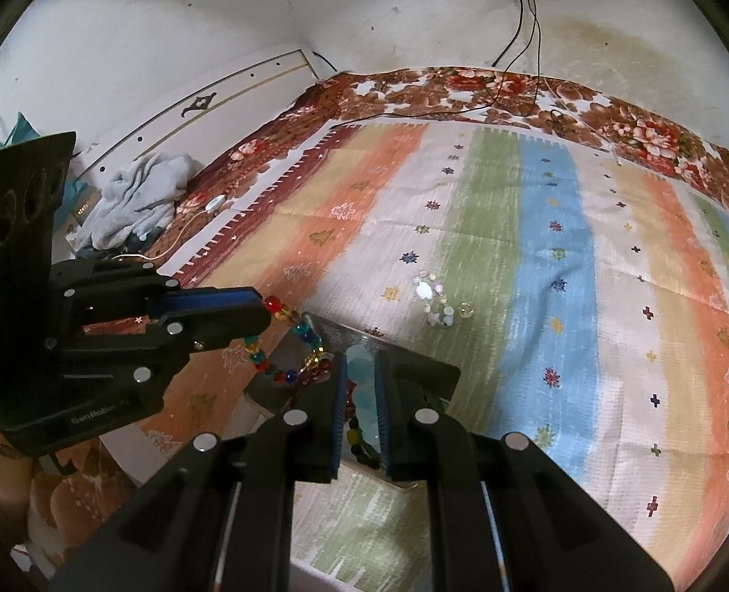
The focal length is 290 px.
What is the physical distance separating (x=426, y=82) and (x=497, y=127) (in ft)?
1.380

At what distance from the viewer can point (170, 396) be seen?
0.281 metres

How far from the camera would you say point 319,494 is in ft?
0.682

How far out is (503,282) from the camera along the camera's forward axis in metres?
0.314

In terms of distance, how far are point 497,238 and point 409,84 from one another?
804mm

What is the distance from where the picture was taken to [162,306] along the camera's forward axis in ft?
0.387

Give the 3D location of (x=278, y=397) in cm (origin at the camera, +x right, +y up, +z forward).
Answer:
(-6.2, -7.4, 19.8)

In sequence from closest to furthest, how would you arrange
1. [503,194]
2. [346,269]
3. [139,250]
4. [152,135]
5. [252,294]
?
[252,294] → [346,269] → [503,194] → [139,250] → [152,135]

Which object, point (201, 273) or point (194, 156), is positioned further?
point (194, 156)

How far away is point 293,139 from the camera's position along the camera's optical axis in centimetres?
71.4

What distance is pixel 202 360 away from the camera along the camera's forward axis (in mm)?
307

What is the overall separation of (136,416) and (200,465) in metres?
0.046

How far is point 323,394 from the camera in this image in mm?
94

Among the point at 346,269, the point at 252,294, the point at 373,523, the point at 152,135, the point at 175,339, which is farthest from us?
the point at 152,135

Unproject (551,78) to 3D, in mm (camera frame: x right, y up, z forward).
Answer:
(632, 726, 619)

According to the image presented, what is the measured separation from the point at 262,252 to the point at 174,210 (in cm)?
37.1

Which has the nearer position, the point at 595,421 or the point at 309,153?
the point at 595,421

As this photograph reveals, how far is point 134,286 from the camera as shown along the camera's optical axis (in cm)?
11.4

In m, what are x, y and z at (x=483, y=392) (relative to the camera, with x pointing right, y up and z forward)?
(0.109, -0.088, 0.242)

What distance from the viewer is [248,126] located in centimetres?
85.4

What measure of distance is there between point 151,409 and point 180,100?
3.357 ft

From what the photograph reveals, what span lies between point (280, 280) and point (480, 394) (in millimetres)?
277

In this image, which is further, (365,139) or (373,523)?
(365,139)
